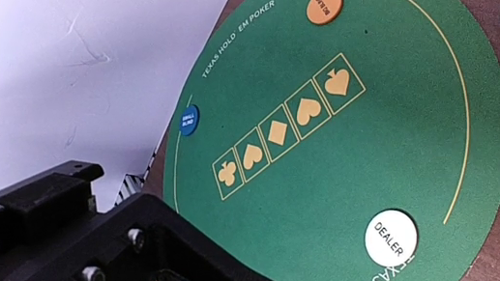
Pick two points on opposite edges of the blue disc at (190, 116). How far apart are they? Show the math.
Physical size ≈ 5.1 cm
Opposite edges: (186, 135), (194, 104)
Apparent size = √((194 − 186)² + (135 − 104)²) = 32 px
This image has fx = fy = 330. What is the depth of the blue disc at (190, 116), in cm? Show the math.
Depth = focal length × physical size / apparent size = 330 × 5.1 / 32 = 52.6 cm
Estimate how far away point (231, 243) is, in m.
0.396
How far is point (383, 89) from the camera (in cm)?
27.4
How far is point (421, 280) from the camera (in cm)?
22.1
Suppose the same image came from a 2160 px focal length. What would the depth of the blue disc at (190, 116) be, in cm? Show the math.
Depth = focal length × physical size / apparent size = 2160 × 5.1 / 32 = 344.2 cm
